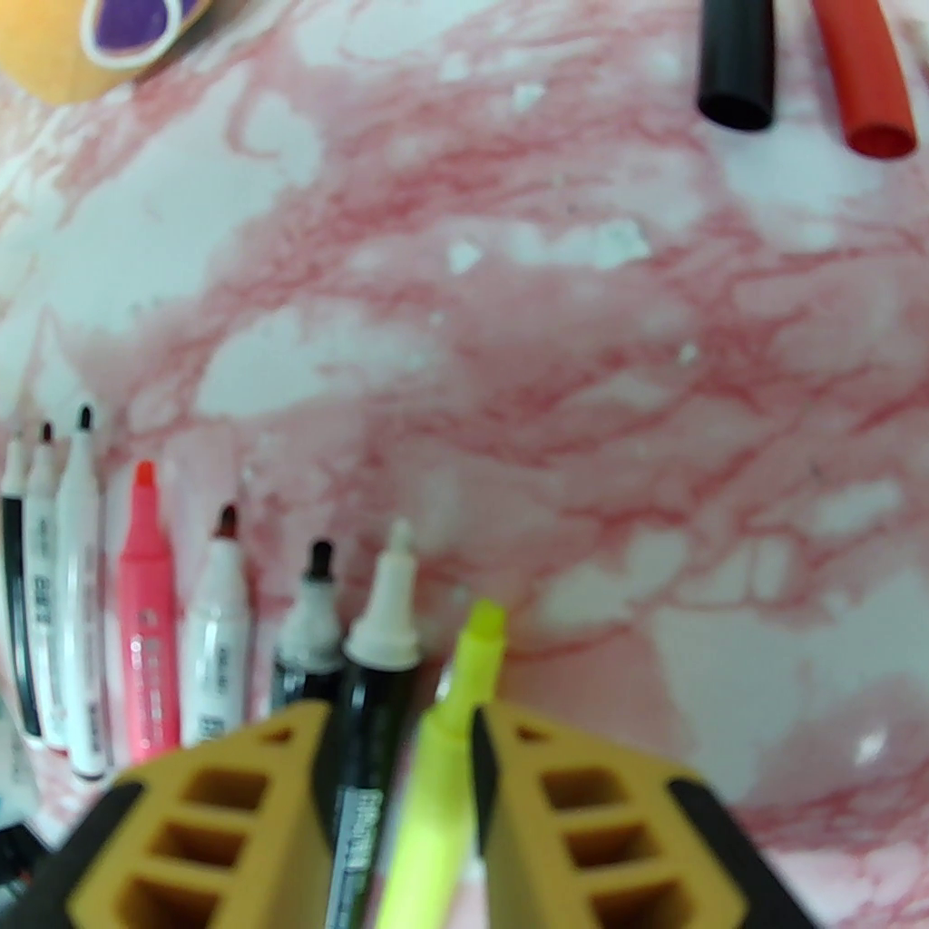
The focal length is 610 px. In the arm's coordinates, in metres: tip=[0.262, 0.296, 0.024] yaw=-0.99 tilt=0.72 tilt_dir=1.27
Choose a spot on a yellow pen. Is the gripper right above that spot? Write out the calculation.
Yellow pen: pixel (432, 779)
Spot straight below the gripper: (460, 707)
Error right in the image ≈ -0.005 m
Error up in the image ≈ -0.017 m
Image right, in the arm's axes = (cos(yaw), sin(yaw)) = (cos(-0.99), sin(-0.99)) = (0.549, -0.836)
Image up, in the arm's axes = (-sin(yaw), cos(yaw)) = (0.836, 0.549)
Move = error right × image right + error up × image up = -0.005 × (0.549, -0.836) + (-0.017) × (0.836, 0.549) = (-0.017, -0.005) m
Target = tip + move = (0.262, 0.296) + (-0.017, -0.005) = (0.245, 0.291) m
Length of the move = √((-0.017)² + (-0.005)²) = 0.018 m
Lined up (within 0.02 m)? 0.018 < 0.02, so yes
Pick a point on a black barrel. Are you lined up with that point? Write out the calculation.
Black barrel: pixel (366, 727)
Spot straight below the gripper: (460, 707)
Error right in the image ≈ -0.018 m
Error up in the image ≈ -0.006 m
Image right, in the arm's axes = (cos(yaw), sin(yaw)) = (cos(-0.99), sin(-0.99)) = (0.549, -0.836)
Image up, in the arm's axes = (-sin(yaw), cos(yaw)) = (0.836, 0.549)
Move = error right × image right + error up × image up = -0.018 × (0.549, -0.836) + (-0.006) × (0.836, 0.549) = (-0.015, 0.012) m
Target = tip + move = (0.262, 0.296) + (-0.015, 0.012) = (0.247, 0.308) m
Length of the move = √((-0.015)² + 0.012²) = 0.019 m
Lined up (within 0.02 m)? 0.019 < 0.02, so yes
